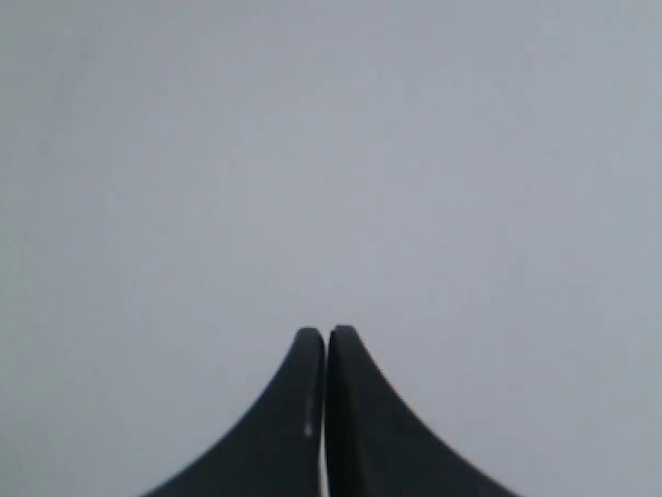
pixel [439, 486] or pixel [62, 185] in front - pixel [439, 486]
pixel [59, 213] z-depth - 38.0 cm
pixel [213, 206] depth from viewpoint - 37.5 cm
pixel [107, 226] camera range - 37.7 cm
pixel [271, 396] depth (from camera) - 8.7 cm
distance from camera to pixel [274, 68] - 38.1 cm
